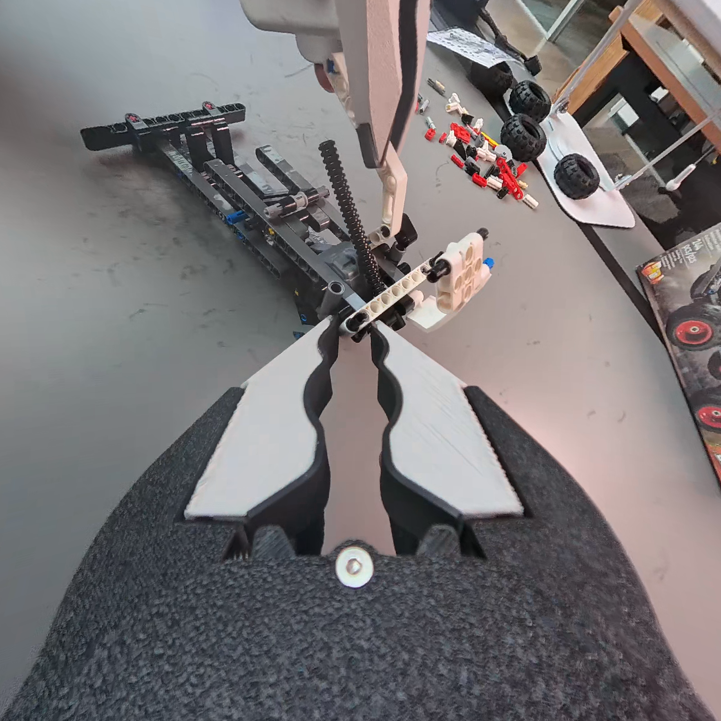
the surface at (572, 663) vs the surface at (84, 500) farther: The surface at (84, 500).
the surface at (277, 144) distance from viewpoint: 24.5 centimetres.
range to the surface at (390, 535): 17.7 centimetres.
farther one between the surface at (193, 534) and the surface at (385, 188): The surface at (385, 188).
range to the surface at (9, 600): 11.6 centimetres.
